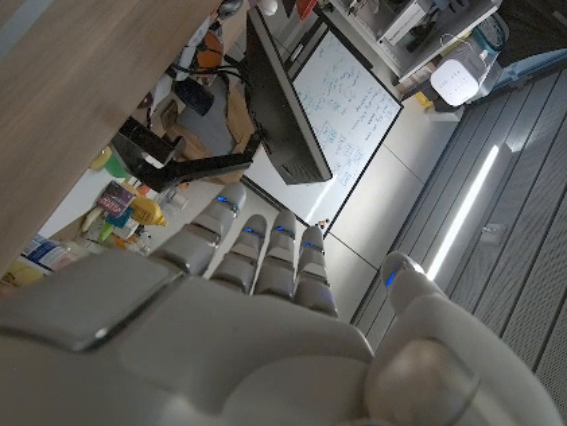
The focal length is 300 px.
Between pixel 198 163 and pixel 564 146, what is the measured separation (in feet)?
6.57

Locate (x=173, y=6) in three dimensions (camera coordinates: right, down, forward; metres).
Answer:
(-0.138, -0.248, 0.431)

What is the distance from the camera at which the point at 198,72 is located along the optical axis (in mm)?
761

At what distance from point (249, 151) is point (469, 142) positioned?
2255 millimetres

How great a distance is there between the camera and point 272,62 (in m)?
0.67

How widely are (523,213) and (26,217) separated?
80.03 inches

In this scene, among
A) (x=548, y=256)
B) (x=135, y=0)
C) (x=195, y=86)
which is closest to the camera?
(x=135, y=0)

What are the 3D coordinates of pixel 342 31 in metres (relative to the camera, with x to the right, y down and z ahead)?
(0.477, -1.303, 2.336)

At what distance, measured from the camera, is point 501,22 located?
1925 millimetres

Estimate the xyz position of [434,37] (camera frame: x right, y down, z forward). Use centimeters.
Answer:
(108.8, -116.8, 203.5)

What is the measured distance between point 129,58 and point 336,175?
1.83 meters

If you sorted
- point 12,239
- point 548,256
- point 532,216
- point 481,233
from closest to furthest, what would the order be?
point 12,239
point 548,256
point 532,216
point 481,233

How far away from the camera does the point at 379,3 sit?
7.154ft

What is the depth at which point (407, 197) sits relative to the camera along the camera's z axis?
2.57 meters

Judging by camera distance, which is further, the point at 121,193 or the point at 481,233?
the point at 481,233

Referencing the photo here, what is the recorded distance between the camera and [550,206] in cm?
140.4

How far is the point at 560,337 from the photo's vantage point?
3.453 ft

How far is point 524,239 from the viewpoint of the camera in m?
1.44

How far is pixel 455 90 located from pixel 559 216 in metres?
1.01

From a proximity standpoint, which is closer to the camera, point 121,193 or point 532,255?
point 121,193

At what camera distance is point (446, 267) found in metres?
1.74

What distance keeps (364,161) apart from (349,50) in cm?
74.5

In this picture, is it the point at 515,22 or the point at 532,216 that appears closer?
the point at 532,216
